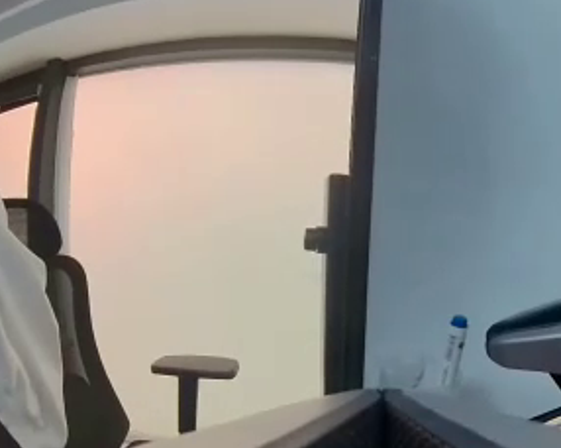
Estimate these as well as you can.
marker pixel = (454,346)
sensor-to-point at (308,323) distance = 107 cm
